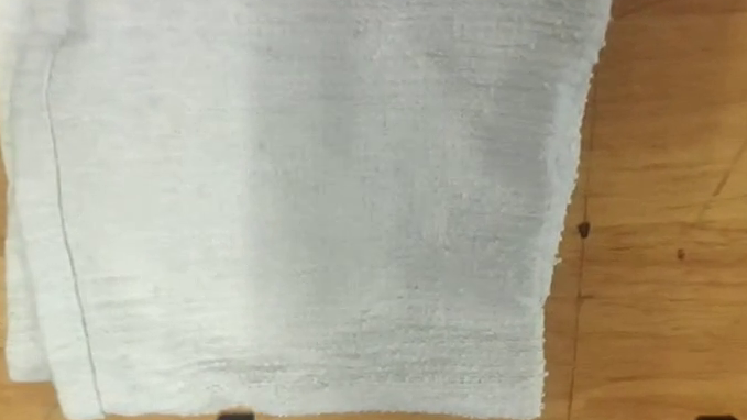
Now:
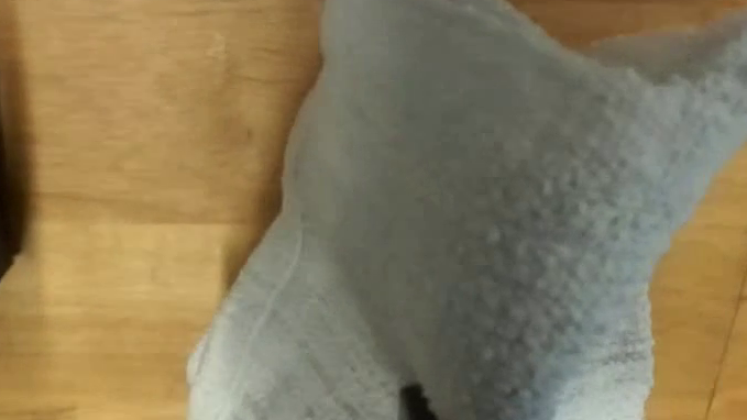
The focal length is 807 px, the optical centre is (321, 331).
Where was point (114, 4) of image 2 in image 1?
out of view
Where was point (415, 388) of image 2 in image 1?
moved
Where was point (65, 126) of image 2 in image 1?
out of view
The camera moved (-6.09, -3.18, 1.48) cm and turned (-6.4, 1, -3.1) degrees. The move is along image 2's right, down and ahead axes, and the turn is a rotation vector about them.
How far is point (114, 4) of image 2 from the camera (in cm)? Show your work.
Match in image 1: out of view, so can't triangulate
Depth ≈ 25.8 cm
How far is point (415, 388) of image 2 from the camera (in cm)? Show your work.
Match in image 1: it moved, so can't triangulate
Depth ≈ 16.1 cm
